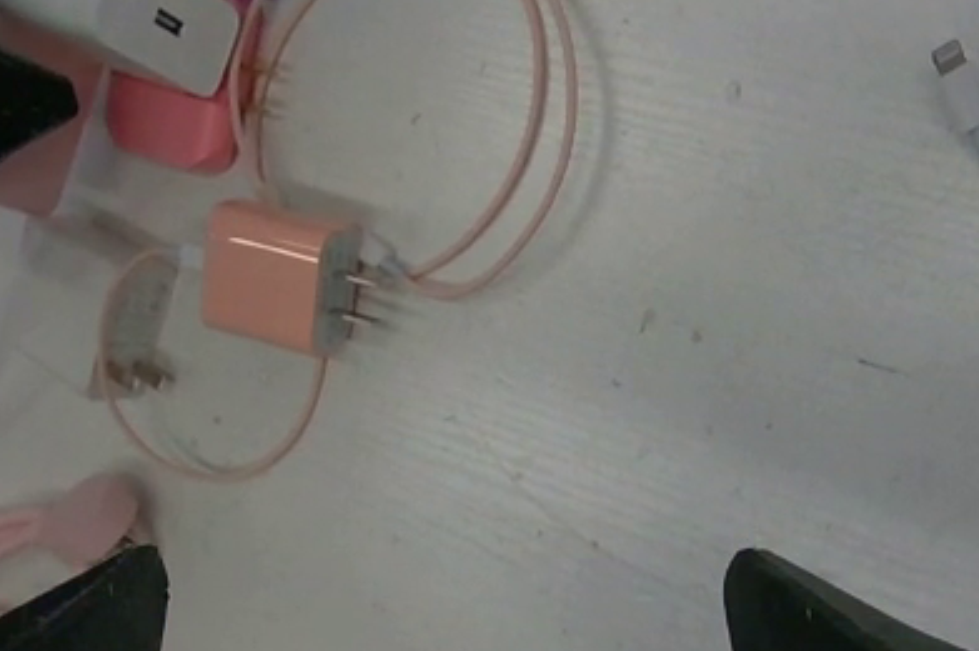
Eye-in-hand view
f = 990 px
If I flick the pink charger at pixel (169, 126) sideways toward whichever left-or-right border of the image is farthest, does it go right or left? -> Right
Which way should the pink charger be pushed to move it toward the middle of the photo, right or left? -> Right
